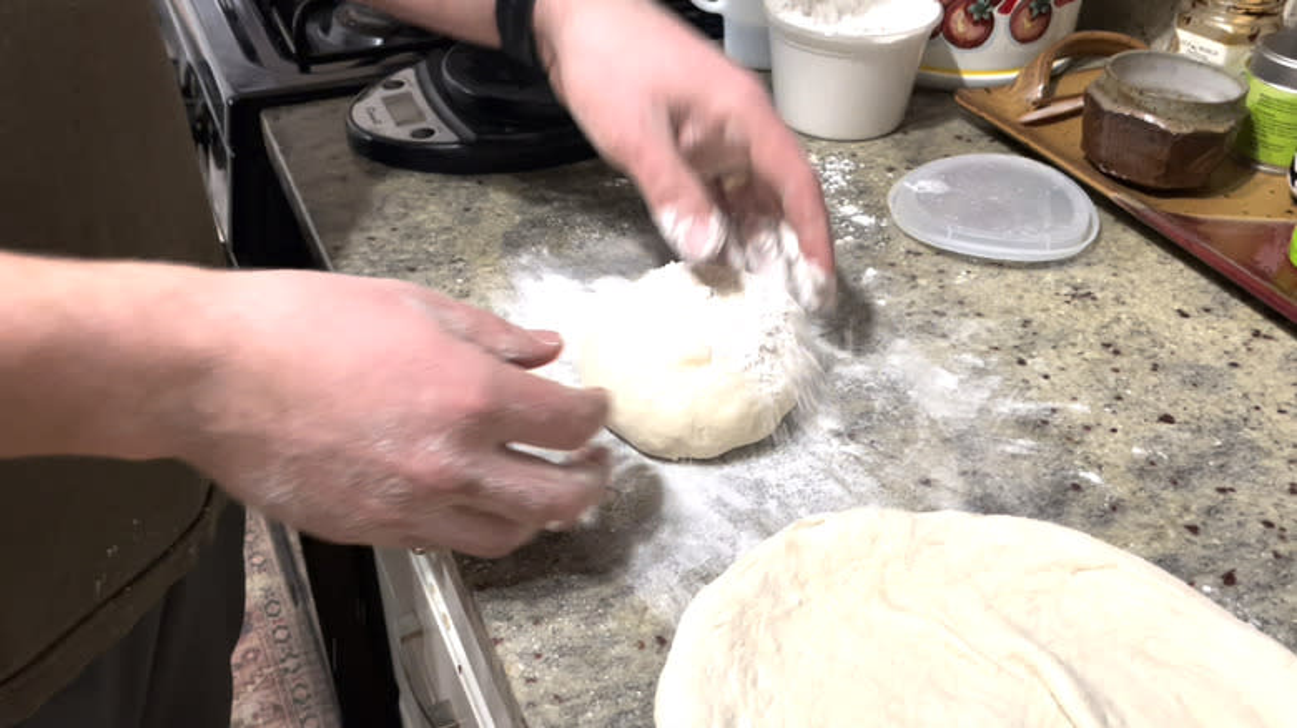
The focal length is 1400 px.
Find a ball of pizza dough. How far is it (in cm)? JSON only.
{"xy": [697, 359], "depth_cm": 71.1}
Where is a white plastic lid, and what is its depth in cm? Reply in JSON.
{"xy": [995, 208], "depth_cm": 86.0}
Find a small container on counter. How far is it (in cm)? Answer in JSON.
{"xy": [1161, 118], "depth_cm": 81.6}
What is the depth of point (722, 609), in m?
0.61
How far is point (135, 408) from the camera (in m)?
0.53
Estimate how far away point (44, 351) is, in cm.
50.8
